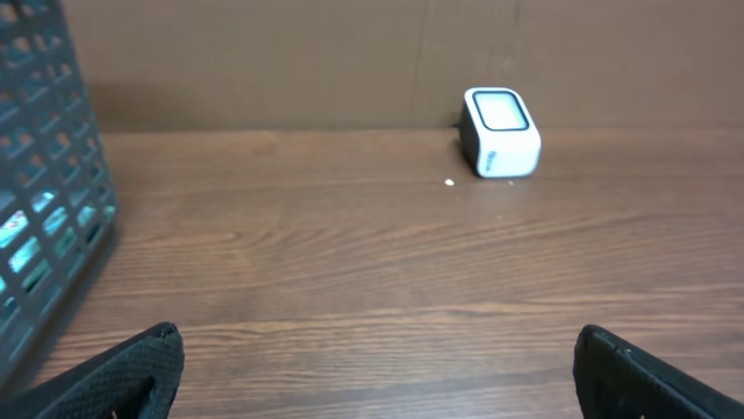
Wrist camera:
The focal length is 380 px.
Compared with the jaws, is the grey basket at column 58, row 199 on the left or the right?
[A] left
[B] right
[A]
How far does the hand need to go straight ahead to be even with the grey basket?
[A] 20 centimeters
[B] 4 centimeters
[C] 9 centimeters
[A]
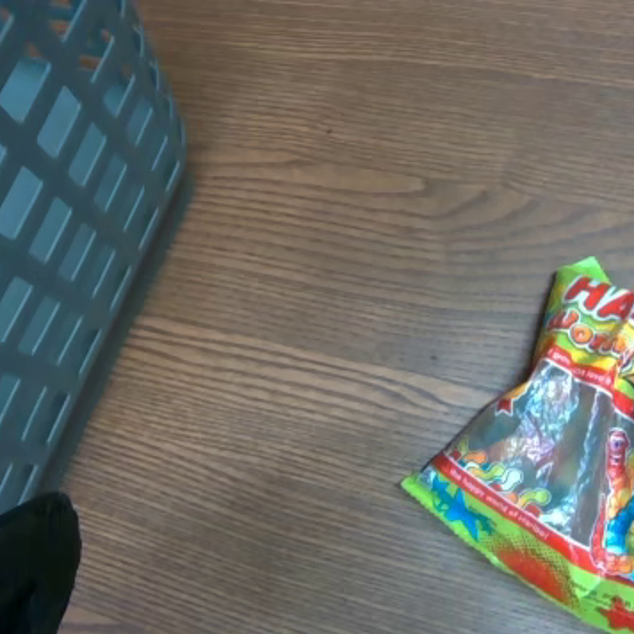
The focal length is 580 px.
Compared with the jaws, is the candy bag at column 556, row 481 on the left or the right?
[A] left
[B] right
[B]
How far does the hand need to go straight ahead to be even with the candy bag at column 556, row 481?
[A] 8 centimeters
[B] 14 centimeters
[B]
